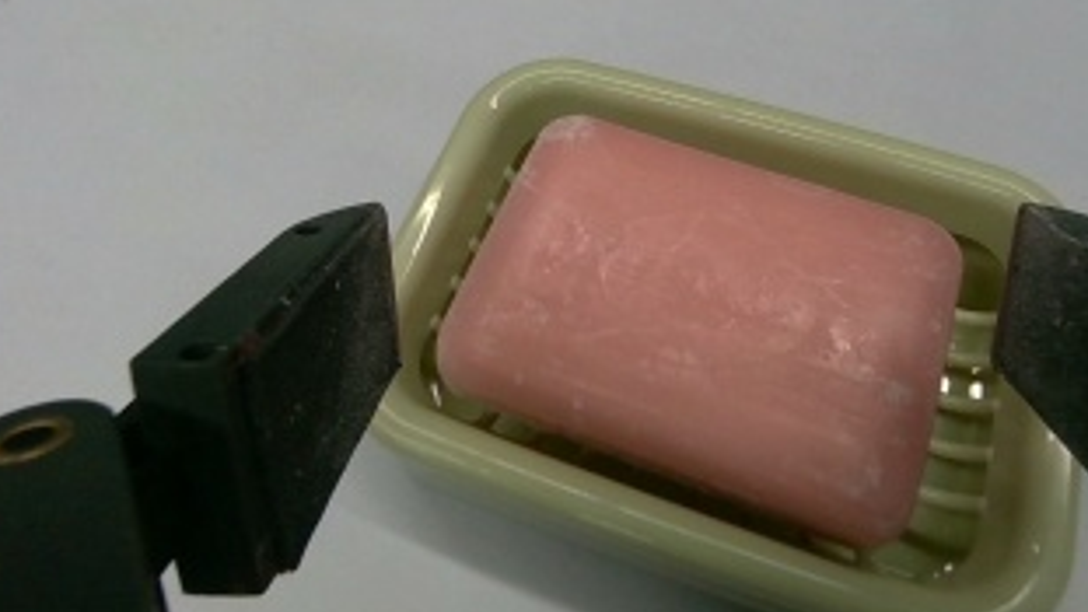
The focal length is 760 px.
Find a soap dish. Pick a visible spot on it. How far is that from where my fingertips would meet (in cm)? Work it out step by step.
Where the fingertips would meet: pixel (692, 260), depth ≈ 11.2 cm
Soap dish: pixel (970, 575), depth ≈ 11.3 cm
Ahead = object depth - fingertip depth = 11.3 - 11.2 = 0.1 cm
Right of the fingertips ≈ 4.2 cm
Down from the fingertips ≈ 4.7 cm
Distance = √(ahead² + right² + down²) = √(0.1² + 4.2² + 4.7²) = 6.3 cm
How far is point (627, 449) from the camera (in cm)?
11.7
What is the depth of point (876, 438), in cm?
11.0
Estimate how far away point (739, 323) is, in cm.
11.7
